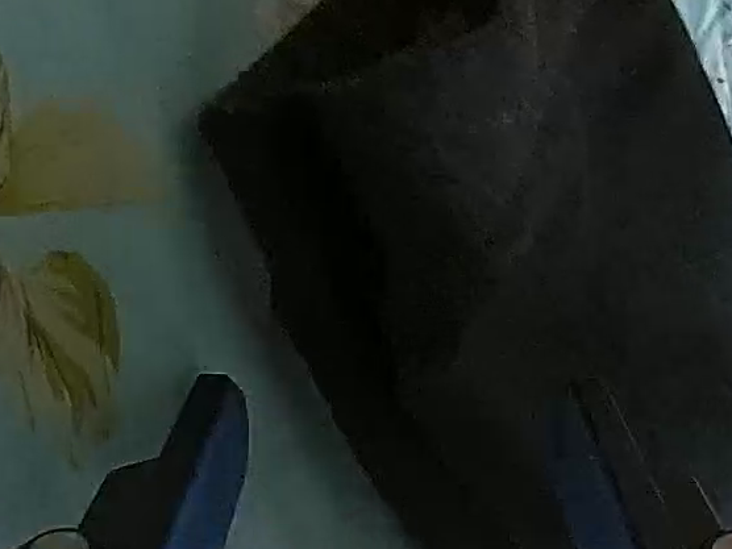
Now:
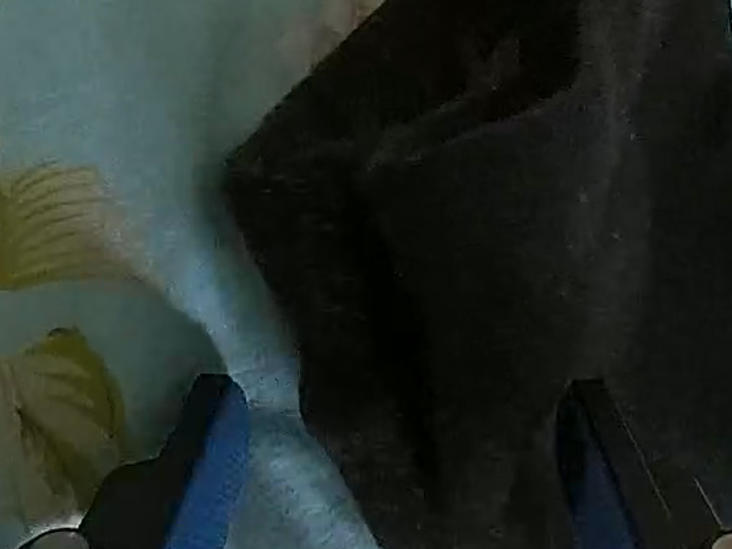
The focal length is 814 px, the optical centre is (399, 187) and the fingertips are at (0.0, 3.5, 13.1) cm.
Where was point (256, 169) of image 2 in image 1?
[229, 106]
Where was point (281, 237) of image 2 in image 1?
[254, 170]
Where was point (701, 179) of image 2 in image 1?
[646, 133]
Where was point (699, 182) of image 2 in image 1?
[645, 135]
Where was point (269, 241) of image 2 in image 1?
[244, 175]
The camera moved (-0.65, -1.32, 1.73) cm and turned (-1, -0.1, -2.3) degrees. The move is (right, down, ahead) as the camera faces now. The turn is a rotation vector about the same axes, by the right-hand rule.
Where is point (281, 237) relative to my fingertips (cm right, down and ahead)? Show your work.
Same point in image 1: (254, 170)
Lens distortion: small
Without the rotation = (254, 170) rotated by (1, 0.1, 2.3) degrees = (256, 150)
Parallax in y = 150 - 237 = -87 px
Pixels from centre = 150 - 187 = -37 px
Depth = (focal length × move down - pixels from centre × move ahead) / parallax = (814 × (-1.32) - (-37) × 1.73) / (-87) = (-1074.48 - (-64.01)) / (-87) = -1010.47 / (-87) = 11.6 cm
Right of the camera = (x - centre x) × depth / focal length = (281 - 399) × 11.6 / 814 = -1.7 cm
Down from the camera = (y - centre y) × depth / focal length = (237 - 187) × 11.6 / 814 = 0.7 cm
Offset = (right, down, depth) - fingertips = (-1.7, 0.7, 11.6) - (0.0, 3.5, 13.1) = (-1.7, -2.8, -1.5) cm
If I closed now, would that point be between the fingertips? no
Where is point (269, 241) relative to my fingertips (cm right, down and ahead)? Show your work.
Same point in image 1: (244, 175)
Lens distortion: small
Without the rotation = (244, 175) rotated by (1, 0.1, 2.3) degrees = (246, 155)
Parallax in y = 155 - 241 = -86 px
Pixels from centre = 155 - 187 = -32 px
Depth = (focal length × move down - pixels from centre × move ahead) / parallax = (814 × (-1.32) - (-32) × 1.73) / (-86) = (-1074.48 - (-55.36)) / (-86) = -1019.12 / (-86) = 11.9 cm
Right of the camera = (x - centre x) × depth / focal length = (269 - 399) × 11.9 / 814 = -1.9 cm
Down from the camera = (y - centre y) × depth / focal length = (241 - 187) × 11.9 / 814 = 0.8 cm
Offset = (right, down, depth) - fingertips = (-1.9, 0.8, 11.9) - (0.0, 3.5, 13.1) = (-1.9, -2.7, -1.2) cm
If I closed now, would that point be between the fingertips? no
